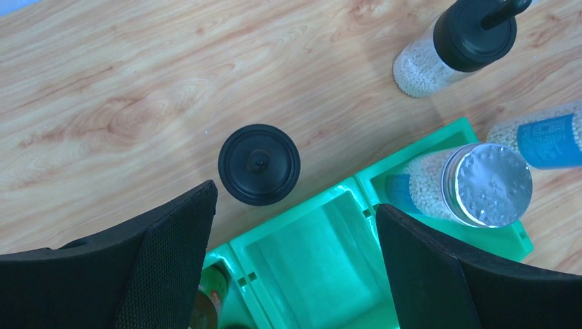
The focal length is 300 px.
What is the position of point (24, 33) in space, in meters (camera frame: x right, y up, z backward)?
(-0.284, 0.140, -0.307)

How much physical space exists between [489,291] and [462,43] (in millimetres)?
239

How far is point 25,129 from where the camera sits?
0.997 ft

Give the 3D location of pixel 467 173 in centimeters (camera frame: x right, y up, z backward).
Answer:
(11.1, -0.4, -19.0)

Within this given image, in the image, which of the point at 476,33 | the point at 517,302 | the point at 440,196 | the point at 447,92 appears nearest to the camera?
the point at 517,302

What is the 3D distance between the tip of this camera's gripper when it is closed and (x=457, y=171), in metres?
0.11

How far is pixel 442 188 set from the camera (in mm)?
201

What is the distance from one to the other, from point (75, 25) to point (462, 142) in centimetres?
41.5

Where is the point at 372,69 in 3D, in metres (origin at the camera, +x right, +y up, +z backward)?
(0.089, 0.115, -0.346)

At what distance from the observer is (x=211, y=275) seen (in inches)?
10.65

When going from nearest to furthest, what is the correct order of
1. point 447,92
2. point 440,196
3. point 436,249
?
point 436,249 → point 440,196 → point 447,92

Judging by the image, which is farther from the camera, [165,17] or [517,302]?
[165,17]

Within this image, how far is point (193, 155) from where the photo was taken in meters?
0.32

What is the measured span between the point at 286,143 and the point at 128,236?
0.15m

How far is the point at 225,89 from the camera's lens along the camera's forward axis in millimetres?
328

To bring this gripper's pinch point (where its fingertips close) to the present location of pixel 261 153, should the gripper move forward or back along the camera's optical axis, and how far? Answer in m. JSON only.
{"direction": "forward", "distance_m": 0.069}

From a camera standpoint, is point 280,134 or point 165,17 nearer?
point 280,134

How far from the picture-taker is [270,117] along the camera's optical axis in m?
0.33

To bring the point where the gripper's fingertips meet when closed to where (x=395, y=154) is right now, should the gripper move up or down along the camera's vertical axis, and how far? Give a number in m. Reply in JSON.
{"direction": "up", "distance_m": 0.030}

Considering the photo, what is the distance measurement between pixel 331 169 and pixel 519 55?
28.0cm

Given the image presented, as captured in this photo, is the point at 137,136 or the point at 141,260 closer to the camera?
the point at 141,260

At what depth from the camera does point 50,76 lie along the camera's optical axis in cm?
30.8

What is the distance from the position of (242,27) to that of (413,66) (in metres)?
0.19

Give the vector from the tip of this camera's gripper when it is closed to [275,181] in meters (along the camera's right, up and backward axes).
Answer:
(-0.015, 0.008, -0.071)

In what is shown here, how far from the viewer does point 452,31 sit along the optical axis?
24.2 cm

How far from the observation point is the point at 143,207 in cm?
31.4

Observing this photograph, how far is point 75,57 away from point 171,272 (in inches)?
12.92
